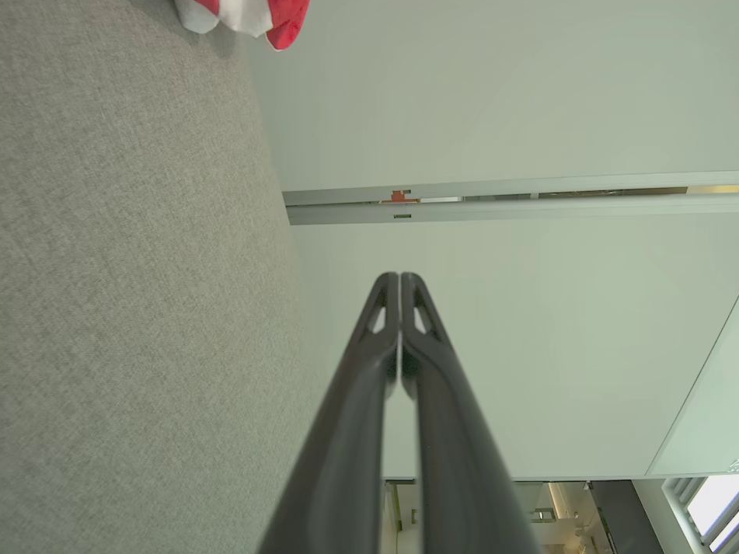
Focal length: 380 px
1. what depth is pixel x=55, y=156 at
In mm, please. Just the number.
155
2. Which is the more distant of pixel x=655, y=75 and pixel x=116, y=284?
pixel x=655, y=75
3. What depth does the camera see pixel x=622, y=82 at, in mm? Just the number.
592
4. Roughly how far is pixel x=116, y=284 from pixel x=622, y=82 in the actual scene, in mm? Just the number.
756
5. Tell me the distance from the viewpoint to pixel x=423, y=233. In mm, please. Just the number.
773
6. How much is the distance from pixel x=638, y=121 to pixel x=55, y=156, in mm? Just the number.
798
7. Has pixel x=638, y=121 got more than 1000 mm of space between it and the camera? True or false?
False.
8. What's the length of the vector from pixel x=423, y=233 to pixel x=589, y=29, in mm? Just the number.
437
